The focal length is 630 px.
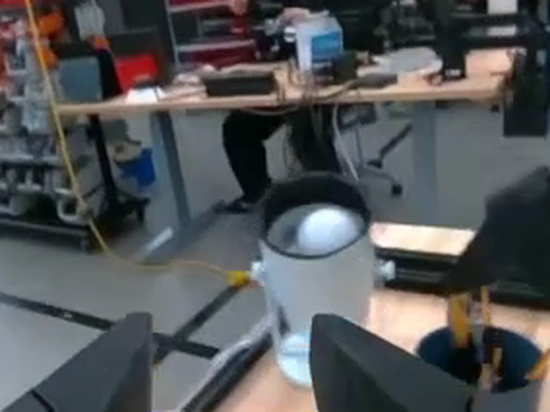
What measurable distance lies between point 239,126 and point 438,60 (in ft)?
3.770

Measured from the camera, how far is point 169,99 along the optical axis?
2.453 metres

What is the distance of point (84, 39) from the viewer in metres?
2.705

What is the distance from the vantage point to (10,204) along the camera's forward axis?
3.284 m

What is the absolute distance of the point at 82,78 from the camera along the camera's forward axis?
2637 mm

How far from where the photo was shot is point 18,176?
3.173m

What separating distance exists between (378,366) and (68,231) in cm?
315.6

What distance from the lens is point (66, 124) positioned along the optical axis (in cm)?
282.3

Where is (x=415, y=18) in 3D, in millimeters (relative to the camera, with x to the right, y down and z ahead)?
(438, -602, 2137)

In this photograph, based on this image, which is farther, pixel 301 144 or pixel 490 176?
pixel 490 176

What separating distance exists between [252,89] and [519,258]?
2045 millimetres

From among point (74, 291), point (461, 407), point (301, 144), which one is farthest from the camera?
point (74, 291)

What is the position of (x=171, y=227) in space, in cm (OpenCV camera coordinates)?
(-53.6, 10.9, 316.3)

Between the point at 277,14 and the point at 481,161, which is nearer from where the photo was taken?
the point at 277,14

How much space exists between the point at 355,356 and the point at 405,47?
2.304m

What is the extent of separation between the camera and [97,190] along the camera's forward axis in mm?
3091

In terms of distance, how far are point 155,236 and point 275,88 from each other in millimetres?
1210

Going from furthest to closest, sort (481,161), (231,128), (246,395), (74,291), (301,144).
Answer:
(481,161)
(231,128)
(74,291)
(301,144)
(246,395)

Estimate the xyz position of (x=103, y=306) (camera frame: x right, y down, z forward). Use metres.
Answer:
(-0.727, 0.425, 2.562)

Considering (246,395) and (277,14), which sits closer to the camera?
(246,395)

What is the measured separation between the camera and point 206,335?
229.0cm

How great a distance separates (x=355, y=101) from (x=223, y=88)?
0.523m

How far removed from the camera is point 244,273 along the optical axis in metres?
2.692
